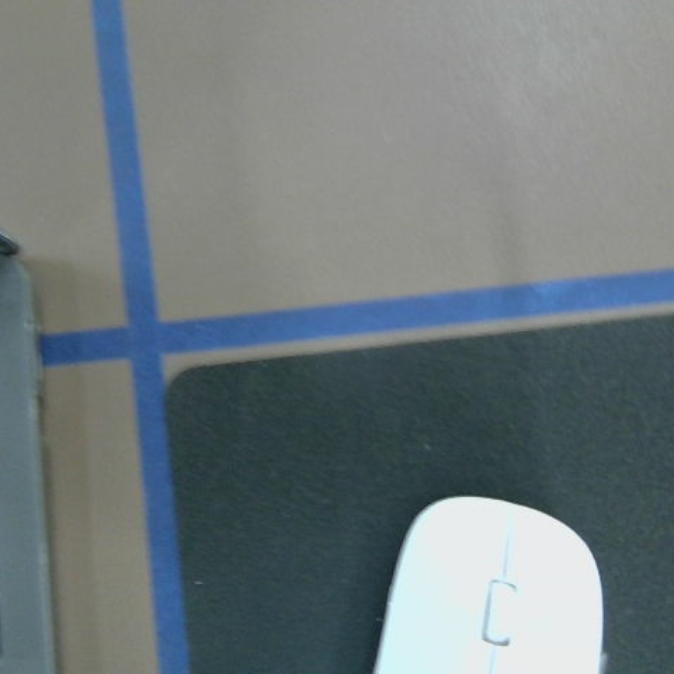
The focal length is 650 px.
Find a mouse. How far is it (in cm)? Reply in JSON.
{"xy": [494, 593], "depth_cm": 17.6}
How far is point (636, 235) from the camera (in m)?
0.20
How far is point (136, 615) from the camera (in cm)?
19.8
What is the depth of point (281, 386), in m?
0.20
